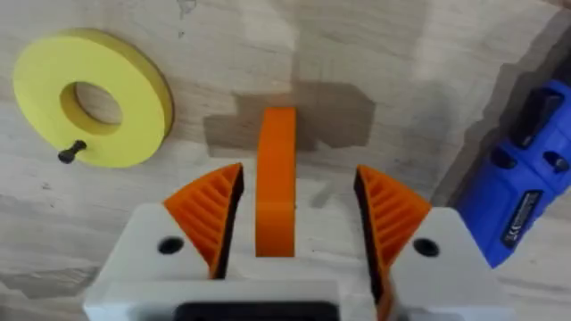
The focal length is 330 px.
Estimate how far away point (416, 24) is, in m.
0.18
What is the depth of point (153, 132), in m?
0.21
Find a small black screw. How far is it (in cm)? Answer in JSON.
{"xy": [72, 152], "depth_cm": 20.7}
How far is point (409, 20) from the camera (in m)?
0.18
